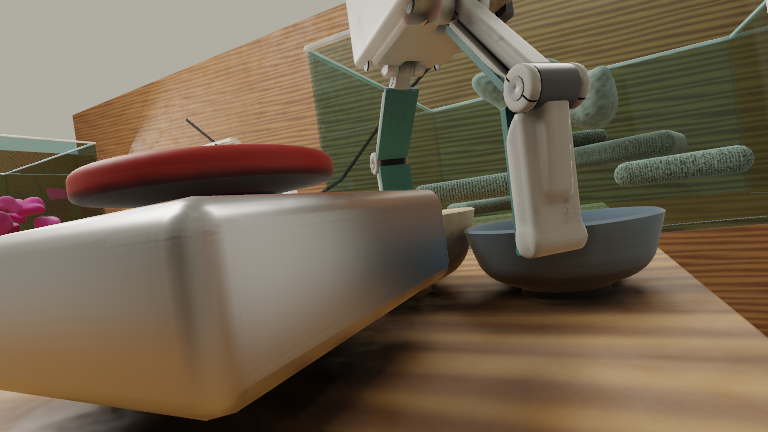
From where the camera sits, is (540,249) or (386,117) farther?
(386,117)

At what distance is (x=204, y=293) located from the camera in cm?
7.5

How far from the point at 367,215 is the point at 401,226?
2.6 centimetres

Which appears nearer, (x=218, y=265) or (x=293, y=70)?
(x=218, y=265)

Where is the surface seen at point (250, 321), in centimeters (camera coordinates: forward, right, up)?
(8.2, -2.7, -2.1)

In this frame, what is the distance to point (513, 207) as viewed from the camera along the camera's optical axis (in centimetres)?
15.7

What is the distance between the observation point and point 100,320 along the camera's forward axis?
0.09 meters

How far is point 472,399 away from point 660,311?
113 millimetres

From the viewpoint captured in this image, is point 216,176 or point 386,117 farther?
point 386,117

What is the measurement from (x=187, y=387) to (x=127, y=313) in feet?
0.07

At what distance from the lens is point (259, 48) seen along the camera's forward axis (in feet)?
7.68

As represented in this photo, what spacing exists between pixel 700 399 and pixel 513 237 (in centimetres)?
10.8

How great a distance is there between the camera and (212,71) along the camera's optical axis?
251.2 cm

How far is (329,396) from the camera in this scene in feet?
0.47

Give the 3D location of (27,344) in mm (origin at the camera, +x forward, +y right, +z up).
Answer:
(100, -87, -31)

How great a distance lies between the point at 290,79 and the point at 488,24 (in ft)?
7.45

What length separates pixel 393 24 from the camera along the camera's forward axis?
0.21m

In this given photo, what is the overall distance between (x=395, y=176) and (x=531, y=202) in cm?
16.1

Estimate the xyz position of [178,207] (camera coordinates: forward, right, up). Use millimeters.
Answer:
(77, -39, 2)

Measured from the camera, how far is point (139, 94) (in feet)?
9.28

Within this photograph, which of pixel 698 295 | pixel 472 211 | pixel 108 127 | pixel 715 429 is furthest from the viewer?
pixel 108 127

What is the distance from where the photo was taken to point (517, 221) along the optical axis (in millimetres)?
154

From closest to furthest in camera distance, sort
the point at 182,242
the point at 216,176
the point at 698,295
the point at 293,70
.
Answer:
the point at 182,242 → the point at 216,176 → the point at 698,295 → the point at 293,70
